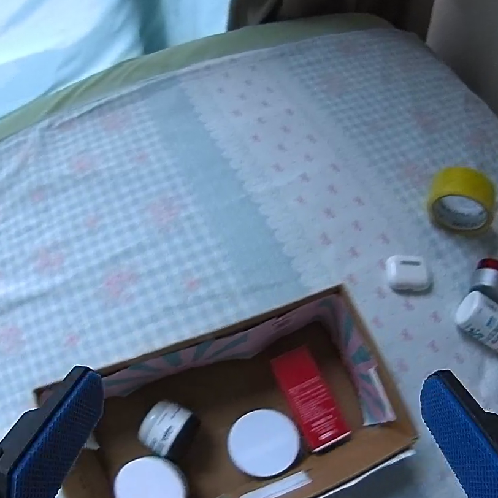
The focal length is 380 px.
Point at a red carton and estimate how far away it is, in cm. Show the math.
Pixel: (310, 401)
Edge pixels: (290, 408), (330, 388)
Size in pixels = √((330 - 290)² + (408 - 388)²) = 45 px
Actual size ≈ 4.5 cm
Depth = focal length · actual size / size in pixels = 380 · 4.5 / 45 = 38.0 cm
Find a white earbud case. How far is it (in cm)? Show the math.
Pixel: (408, 273)
Edge pixels: (408, 255), (408, 294)
Size in pixels = 294 - 255 = 39 px
Actual size ≈ 4.8 cm
Depth = focal length · actual size / size in pixels = 380 · 4.8 / 39 = 46.8 cm
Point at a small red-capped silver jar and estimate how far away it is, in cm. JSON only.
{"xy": [491, 276], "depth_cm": 41.7}
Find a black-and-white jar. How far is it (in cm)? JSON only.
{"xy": [169, 429], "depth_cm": 33.1}
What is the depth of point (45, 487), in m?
0.070
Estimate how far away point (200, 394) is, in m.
0.394
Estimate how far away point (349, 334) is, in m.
0.366
